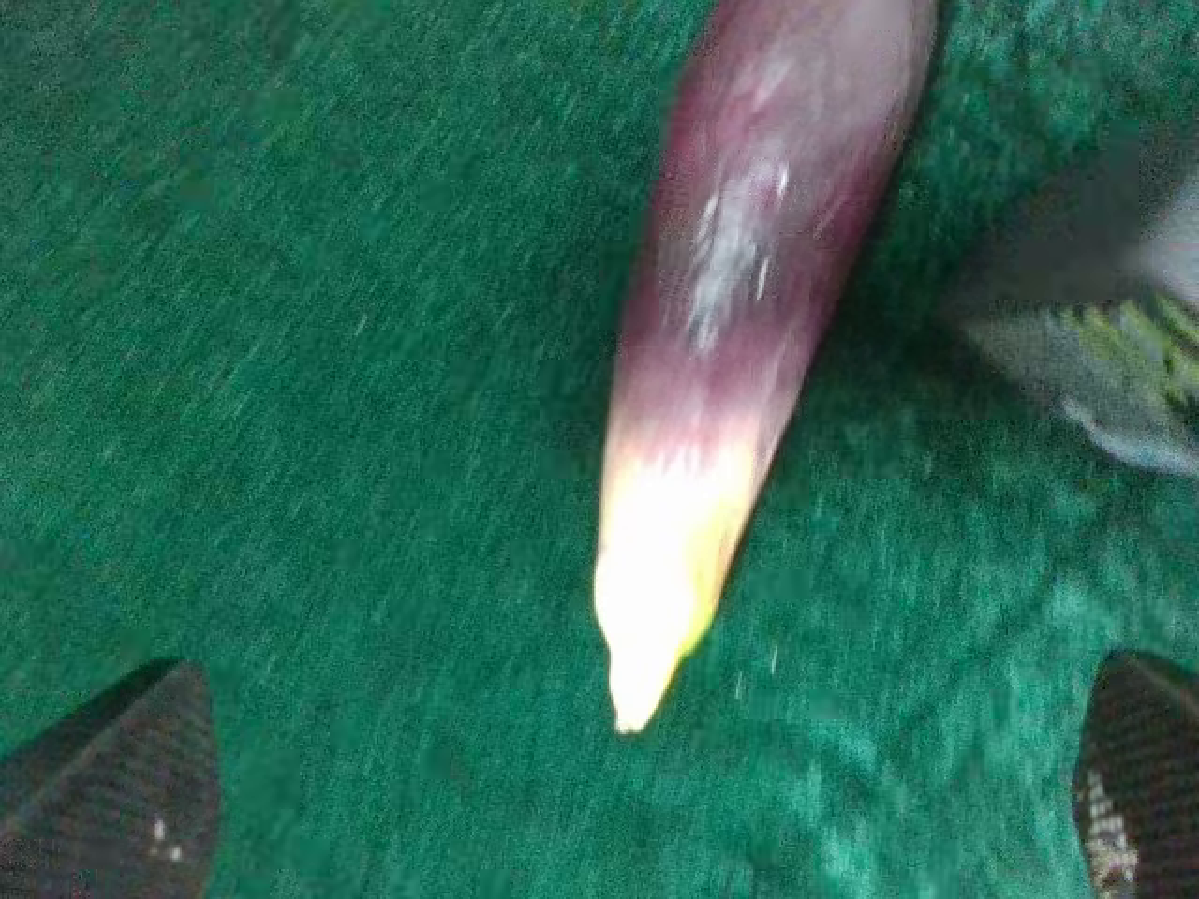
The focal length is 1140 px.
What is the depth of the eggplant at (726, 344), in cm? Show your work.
Actual size ≈ 4.1 cm
Opposite edges: (626, 305), (805, 376)
Size in the image = sqrt((805 - 626)^2 + (376 - 305)^2) = 193 px
Distance = focal length * actual size / size in the image = 1140 * 4.1 / 193 = 24.2 cm
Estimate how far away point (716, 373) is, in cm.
23.2
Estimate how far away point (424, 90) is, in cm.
25.4
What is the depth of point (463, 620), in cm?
26.3
